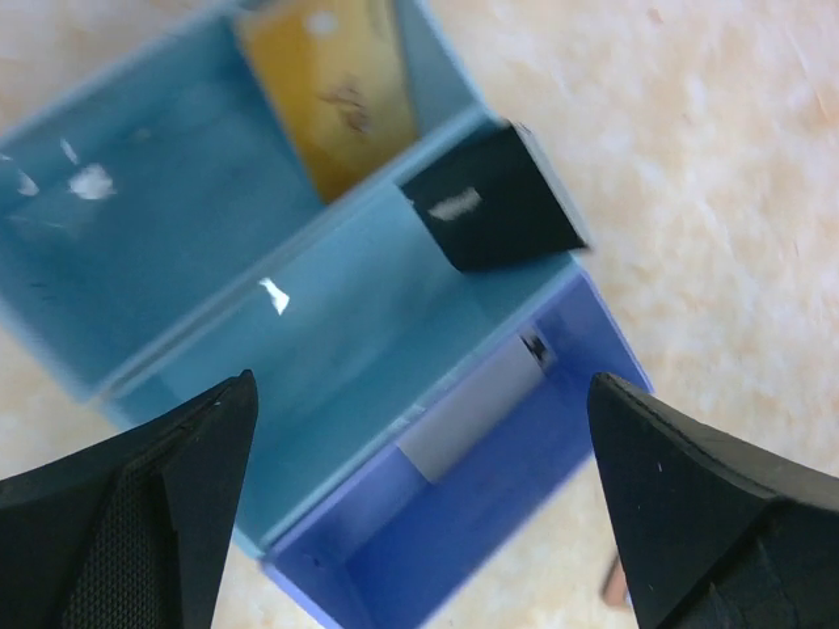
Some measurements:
- Which edge of the image, left or right, should be trimmed inward to remove the black card near x=487, y=195 while keeping the yellow-gold card near x=324, y=53?
- Right
- Should I tell a person facing the camera to turn to their left from the black card near x=487, y=195 to find the yellow-gold card near x=324, y=53?
- No
